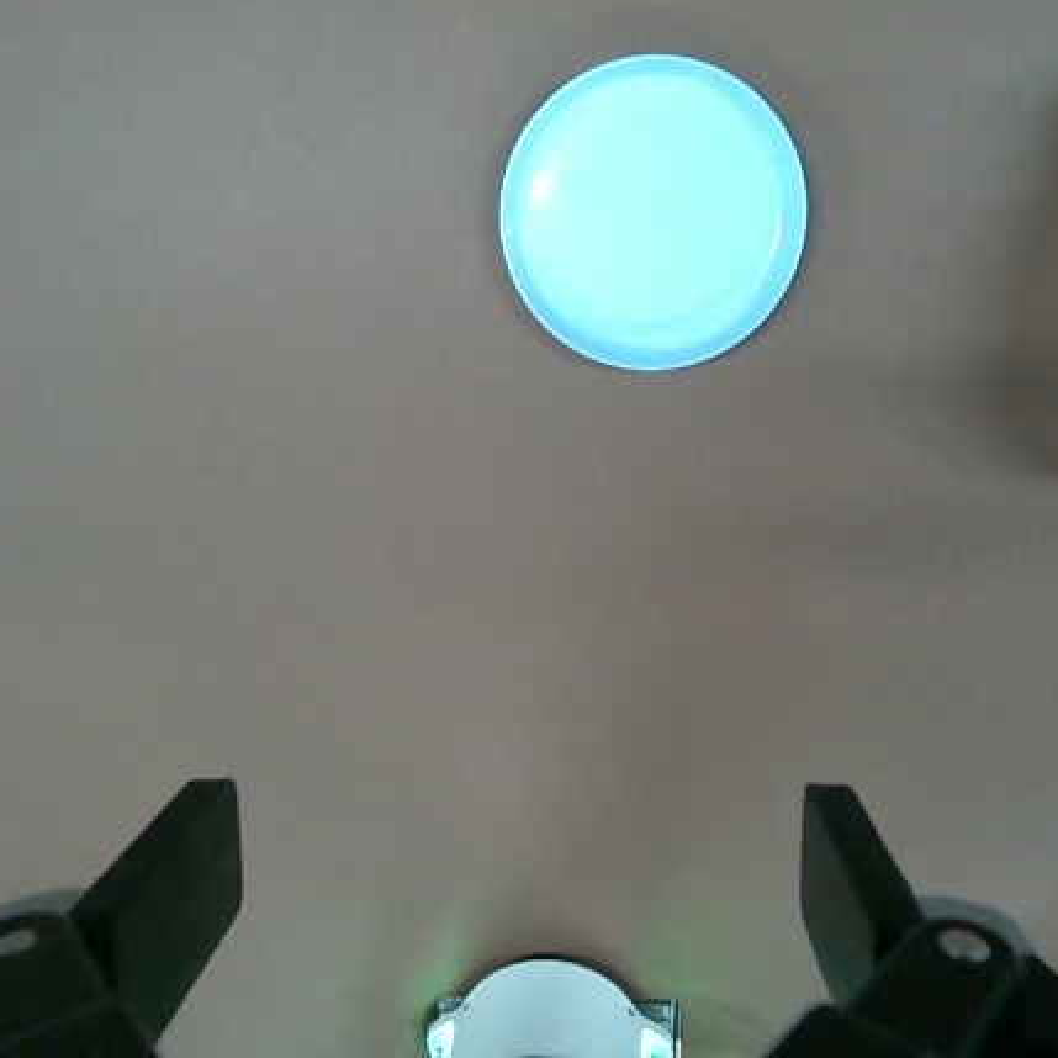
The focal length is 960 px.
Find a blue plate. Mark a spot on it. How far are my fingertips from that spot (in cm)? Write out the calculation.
Where the fingertips would meet: at (519, 838), depth ≈ 16.4 cm
Blue plate: at (657, 188), depth ≈ 58.6 cm
Forward = object depth - fingertip depth = 58.6 - 16.4 = 42.2 cm
Right of the fingertips ≈ 5.8 cm
Down from the fingertips ≈ -23.9 cm
Distance = √(forward² + right² + down²) = √(42.2² + 5.8² + (-23.9)²) = 48.8 cm
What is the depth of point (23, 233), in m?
0.61
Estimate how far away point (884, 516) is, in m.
0.63
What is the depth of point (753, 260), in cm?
59.2
